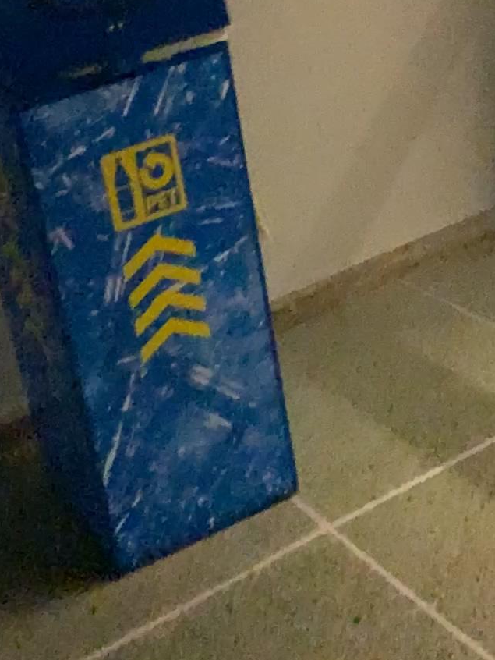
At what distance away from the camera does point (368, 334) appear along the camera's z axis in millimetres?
2776

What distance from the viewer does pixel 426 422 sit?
2.46 m

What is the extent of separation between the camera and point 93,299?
1.94 m

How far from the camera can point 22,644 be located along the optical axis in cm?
206

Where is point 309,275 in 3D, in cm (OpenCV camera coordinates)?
(14, -12, 286)

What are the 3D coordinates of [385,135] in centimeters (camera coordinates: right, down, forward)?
(32, -45, 284)

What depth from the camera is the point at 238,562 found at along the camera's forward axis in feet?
7.11

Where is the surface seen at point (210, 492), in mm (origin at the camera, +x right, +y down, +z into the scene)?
(-65, 279, 2195)

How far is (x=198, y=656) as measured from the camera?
6.53 feet

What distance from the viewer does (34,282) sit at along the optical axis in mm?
1918

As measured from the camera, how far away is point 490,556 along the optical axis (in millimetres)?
2095

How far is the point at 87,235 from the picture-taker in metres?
1.89
